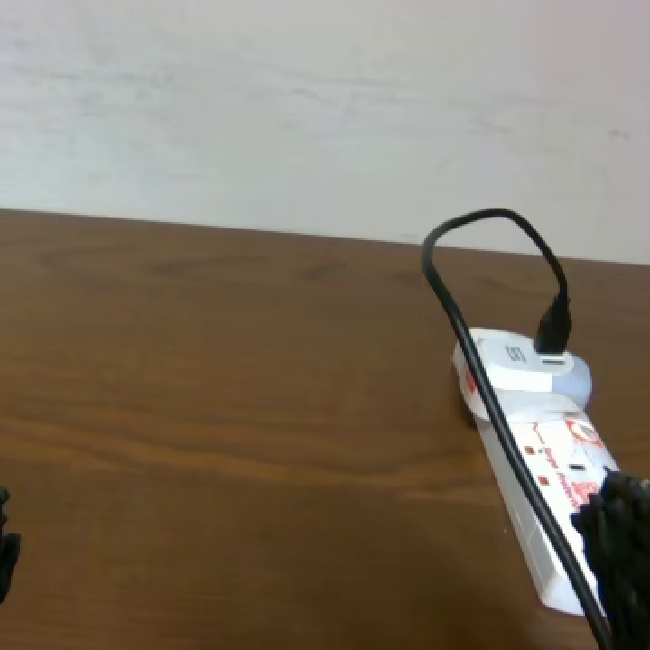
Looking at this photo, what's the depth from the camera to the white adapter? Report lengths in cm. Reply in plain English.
It's about 35.9 cm away.
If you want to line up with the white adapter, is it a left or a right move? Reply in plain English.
Right!
